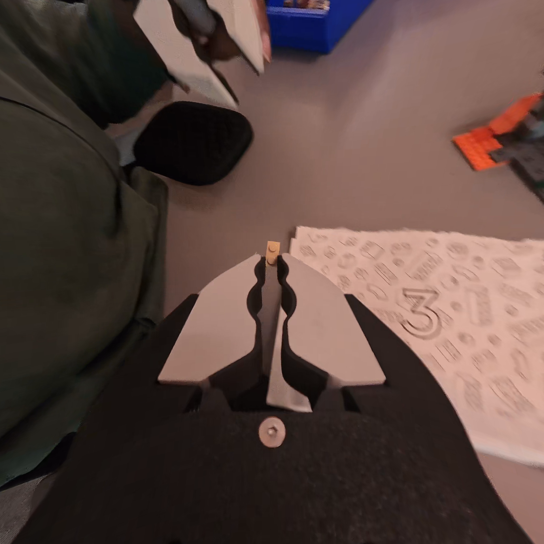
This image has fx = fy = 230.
Estimate how far from the lens the black cushion at [191, 144] is. Answer in meters. Reply in plain English.
In this image, the depth of the black cushion at [191, 144] is roughly 0.312m.
Distance between pixel [508, 286] and the black cushion at [191, 144] please
Answer in meters. Reply in plain English.
Measured in 3D, the distance from pixel [508, 286] to the black cushion at [191, 144] is 0.374m.
Is the white printed paper bag at [441, 309] less than 0.1m from the camera? Return a boolean.
false
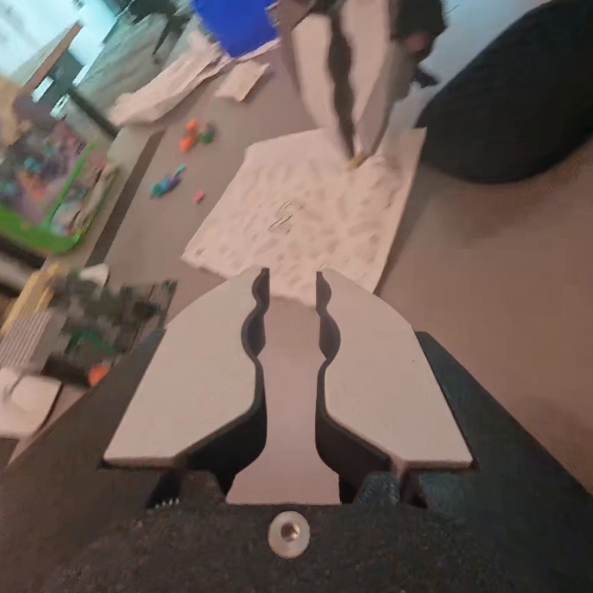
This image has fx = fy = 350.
Estimate how far from the lens the green toy box at [31, 197] is. Answer in meters. Reply in plain English.
In this image, the depth of the green toy box at [31, 197] is roughly 0.521m.
Distance between the blue bin at [240, 1] and the green toy box at [31, 197] please
Answer in meters. Reply in plain English.
Measured in 3D, the distance from the blue bin at [240, 1] to the green toy box at [31, 197] is 0.449m.
Is pixel [420, 83] less than 0.15m from the camera? Return a boolean.
false
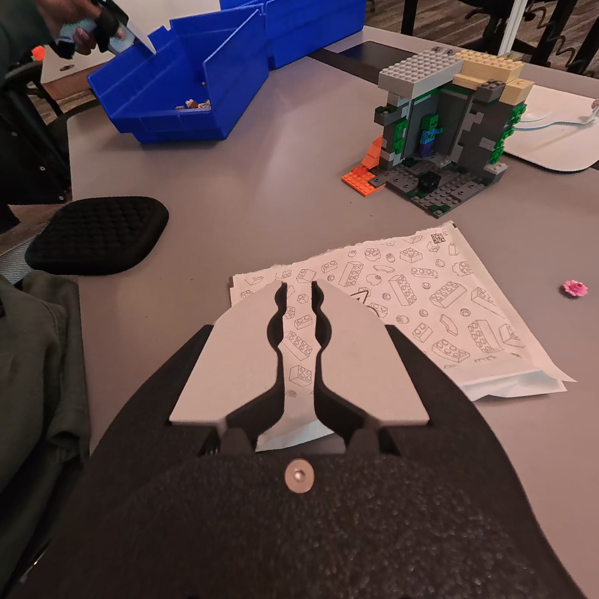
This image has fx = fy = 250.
Estimate how far from the lens the white paper bag at [437, 308] is. Answer in meters. Reply in plain English.
In this image, the depth of the white paper bag at [437, 308] is roughly 0.210m.
Distance between pixel [522, 343] and the white paper bag at [437, 308] please
Answer in meters. Reply in plain English.
Measured in 3D, the distance from pixel [522, 343] to the white paper bag at [437, 308] is 0.060m.
Is the black padded armrest at [97, 233] less than 0.7m from the camera? Return a boolean.
true
